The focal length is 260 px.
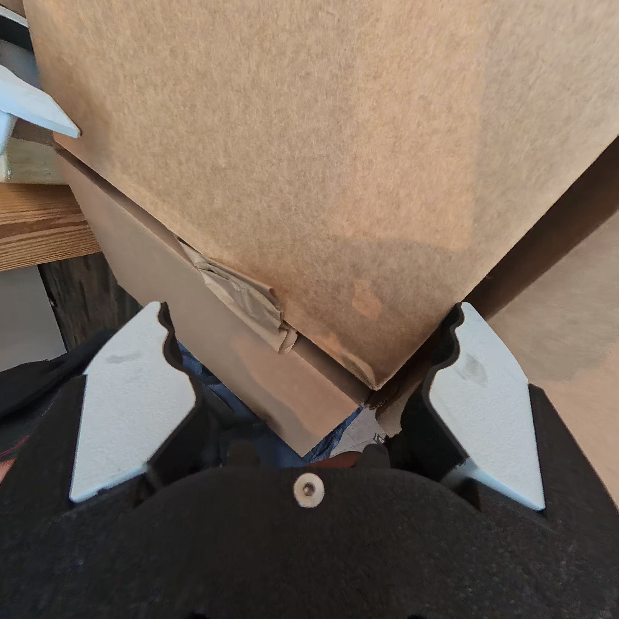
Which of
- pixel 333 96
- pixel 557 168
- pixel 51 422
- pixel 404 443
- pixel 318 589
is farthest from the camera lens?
pixel 404 443

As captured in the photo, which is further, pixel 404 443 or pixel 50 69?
pixel 50 69

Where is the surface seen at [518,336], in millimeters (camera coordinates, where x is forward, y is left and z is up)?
(105, -84, -11)

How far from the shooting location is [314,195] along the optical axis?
0.133 meters

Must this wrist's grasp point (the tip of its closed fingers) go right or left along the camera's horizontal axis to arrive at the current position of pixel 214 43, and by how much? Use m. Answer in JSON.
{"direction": "left", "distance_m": 0.046}

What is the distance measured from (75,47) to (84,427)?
264 mm

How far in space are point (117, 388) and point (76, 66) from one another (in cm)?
25.6

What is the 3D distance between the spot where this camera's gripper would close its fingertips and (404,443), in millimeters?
96

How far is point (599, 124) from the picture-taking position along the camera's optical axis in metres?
0.077

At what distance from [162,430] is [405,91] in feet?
0.446

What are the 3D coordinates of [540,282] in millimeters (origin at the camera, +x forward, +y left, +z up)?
(94, -84, 10)

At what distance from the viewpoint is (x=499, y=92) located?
0.084 metres

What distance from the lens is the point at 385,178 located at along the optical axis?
4.42 inches

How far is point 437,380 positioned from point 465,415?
12mm

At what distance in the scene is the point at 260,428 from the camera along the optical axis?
318 millimetres

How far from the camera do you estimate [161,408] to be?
6.8cm

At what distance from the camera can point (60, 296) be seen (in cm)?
402.3

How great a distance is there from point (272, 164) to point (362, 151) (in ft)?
0.166

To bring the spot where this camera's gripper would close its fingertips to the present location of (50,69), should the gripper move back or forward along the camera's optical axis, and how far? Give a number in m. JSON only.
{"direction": "forward", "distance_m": 0.063}

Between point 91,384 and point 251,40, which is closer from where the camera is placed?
point 91,384

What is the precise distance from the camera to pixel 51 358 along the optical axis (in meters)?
4.574

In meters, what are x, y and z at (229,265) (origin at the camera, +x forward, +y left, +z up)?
(0.191, 0.059, 0.033)

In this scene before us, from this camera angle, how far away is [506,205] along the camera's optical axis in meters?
0.095

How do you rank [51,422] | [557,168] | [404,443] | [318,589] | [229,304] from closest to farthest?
[318,589] → [51,422] → [557,168] → [404,443] → [229,304]

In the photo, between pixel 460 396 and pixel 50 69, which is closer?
pixel 460 396

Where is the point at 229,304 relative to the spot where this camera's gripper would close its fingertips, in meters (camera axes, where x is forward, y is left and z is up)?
(0.060, 0.062, -0.005)

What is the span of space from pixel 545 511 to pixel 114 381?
108mm
